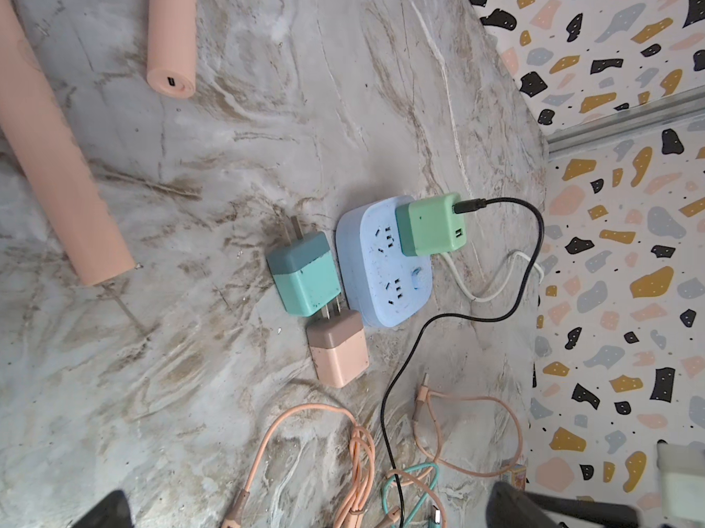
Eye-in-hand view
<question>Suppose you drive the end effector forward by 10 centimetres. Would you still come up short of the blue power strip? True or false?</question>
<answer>true</answer>
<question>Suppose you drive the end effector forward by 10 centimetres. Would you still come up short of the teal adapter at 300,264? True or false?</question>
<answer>true</answer>
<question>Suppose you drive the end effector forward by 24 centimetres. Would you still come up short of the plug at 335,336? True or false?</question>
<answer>false</answer>
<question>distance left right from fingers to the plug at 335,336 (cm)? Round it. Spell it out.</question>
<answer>two centimetres right</answer>
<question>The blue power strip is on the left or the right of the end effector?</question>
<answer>right</answer>
